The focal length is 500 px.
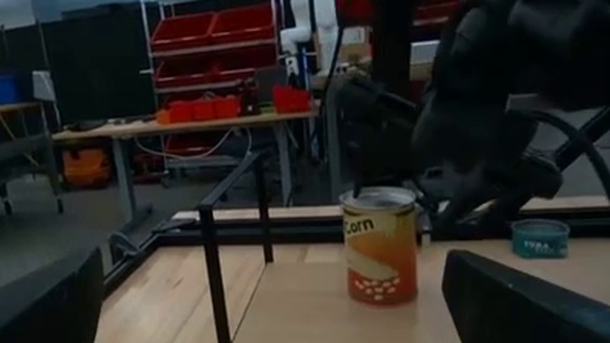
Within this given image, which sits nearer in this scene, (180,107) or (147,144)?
(180,107)

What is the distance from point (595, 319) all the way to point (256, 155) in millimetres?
480

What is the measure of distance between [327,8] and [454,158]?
247.9 centimetres

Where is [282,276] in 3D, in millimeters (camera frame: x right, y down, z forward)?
(-26, 117, 552)

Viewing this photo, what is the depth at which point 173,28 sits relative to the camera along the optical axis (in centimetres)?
374.0

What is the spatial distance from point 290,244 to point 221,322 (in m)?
0.38

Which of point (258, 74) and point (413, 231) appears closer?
point (413, 231)

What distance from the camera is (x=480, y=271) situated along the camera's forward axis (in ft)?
0.33

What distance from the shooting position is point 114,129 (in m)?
3.35

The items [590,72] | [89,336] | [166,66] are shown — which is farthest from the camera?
[166,66]

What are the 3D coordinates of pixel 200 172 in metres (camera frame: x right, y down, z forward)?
(-0.878, 0.006, 4.065)

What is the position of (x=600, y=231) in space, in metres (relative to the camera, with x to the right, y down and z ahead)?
(0.394, 0.083, 0.718)

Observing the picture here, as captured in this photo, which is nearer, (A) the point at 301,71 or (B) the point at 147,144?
(A) the point at 301,71

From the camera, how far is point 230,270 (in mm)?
692

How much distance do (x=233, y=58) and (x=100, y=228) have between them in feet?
5.33

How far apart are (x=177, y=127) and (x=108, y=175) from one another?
182.0cm

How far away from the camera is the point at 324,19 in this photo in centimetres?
270.1

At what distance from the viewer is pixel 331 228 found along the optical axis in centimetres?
78.2

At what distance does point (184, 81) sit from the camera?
363.0 cm

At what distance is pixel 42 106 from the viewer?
145.22 inches

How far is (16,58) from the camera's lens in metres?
4.21

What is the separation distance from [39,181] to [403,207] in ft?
17.80

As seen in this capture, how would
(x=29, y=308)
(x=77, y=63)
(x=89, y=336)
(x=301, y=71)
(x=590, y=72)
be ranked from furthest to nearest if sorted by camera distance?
(x=77, y=63)
(x=301, y=71)
(x=590, y=72)
(x=89, y=336)
(x=29, y=308)
